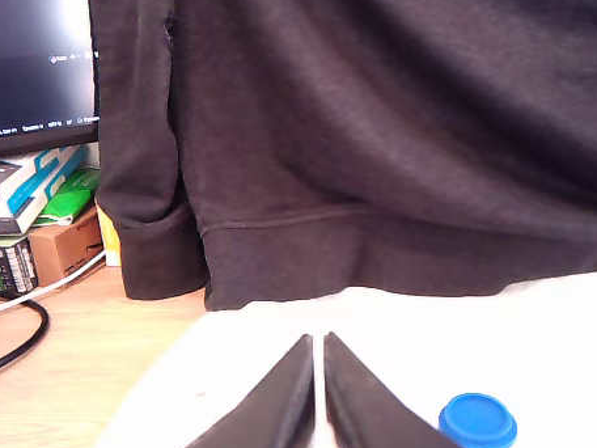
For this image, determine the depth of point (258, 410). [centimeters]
Around 9.5 cm.
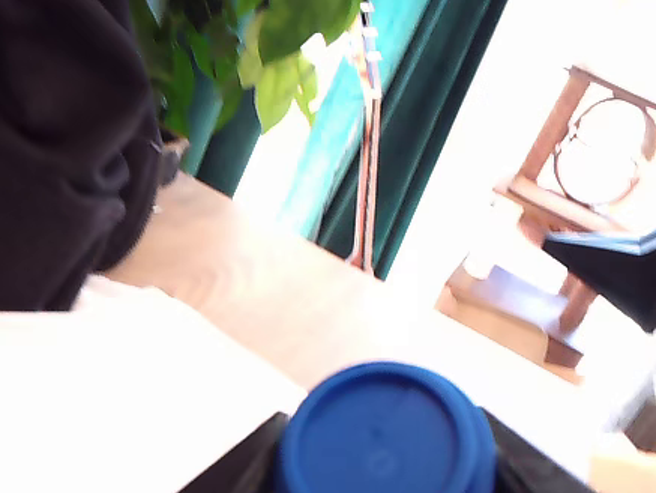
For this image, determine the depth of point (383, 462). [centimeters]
Around 10.3 cm.
